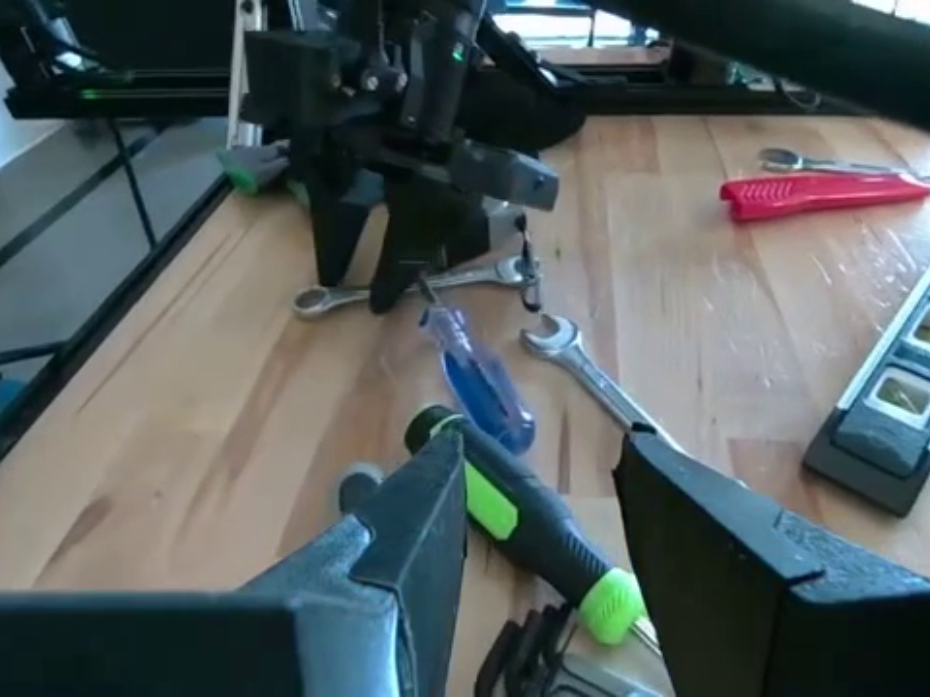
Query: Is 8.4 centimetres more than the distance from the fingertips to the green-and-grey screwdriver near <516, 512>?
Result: No.
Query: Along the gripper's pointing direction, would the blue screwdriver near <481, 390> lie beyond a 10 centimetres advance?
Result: Yes.
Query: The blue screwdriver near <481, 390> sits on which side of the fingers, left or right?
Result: Left.
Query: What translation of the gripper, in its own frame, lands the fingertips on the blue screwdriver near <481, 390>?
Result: 1.4 centimetres to the left, 5.8 centimetres down and 15.7 centimetres forward.
